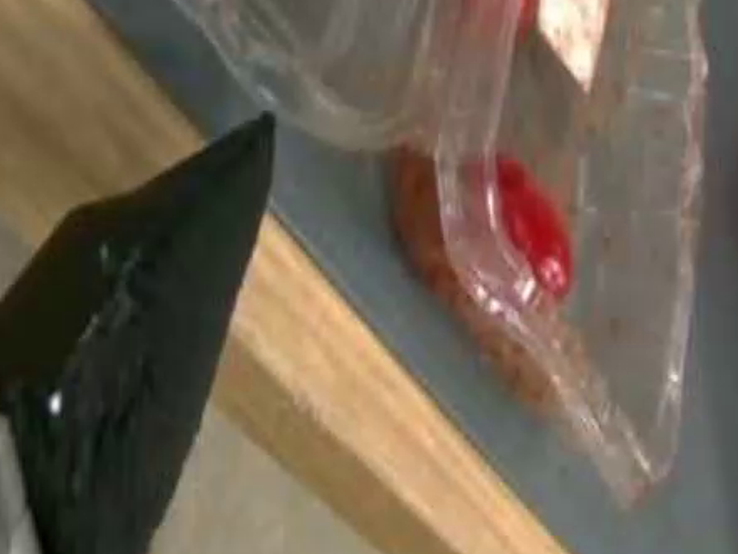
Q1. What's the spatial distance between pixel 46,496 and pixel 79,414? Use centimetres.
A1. 0.6 centimetres

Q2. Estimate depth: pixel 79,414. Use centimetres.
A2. 8.5 centimetres

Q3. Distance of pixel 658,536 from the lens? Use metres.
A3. 0.266 metres

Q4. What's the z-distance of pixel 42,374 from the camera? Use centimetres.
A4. 8.3 centimetres

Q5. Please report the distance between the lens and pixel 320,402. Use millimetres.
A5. 149 millimetres

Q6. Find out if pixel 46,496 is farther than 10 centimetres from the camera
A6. nope

